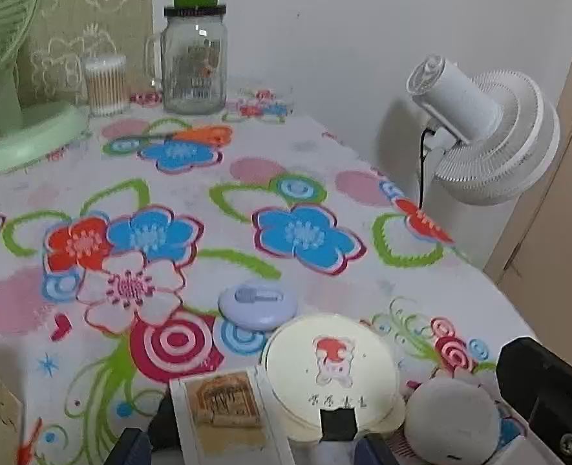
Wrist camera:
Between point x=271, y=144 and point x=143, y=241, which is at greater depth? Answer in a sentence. Seen from the camera, of point x=271, y=144 and point x=143, y=241 the further one is point x=271, y=144.
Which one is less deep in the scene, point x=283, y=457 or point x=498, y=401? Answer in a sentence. Looking at point x=283, y=457 and point x=498, y=401, the camera sits closer to point x=283, y=457.
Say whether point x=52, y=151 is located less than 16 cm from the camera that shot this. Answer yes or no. No.
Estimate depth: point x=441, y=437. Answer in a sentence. From where the picture was taken, point x=441, y=437 is about 16.0 cm away.
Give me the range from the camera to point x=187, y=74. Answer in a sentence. Point x=187, y=74 appears at a camera distance of 44.2 cm.
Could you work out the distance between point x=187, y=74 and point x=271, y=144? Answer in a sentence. As the crow flies, point x=187, y=74 to point x=271, y=144 is 14.0 cm.
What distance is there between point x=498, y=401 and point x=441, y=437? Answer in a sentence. Going straight from point x=498, y=401 to point x=441, y=437 covers 6.5 cm.
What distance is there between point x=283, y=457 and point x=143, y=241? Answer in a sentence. A string stretched from point x=283, y=457 to point x=143, y=241 would measure 18.9 cm.
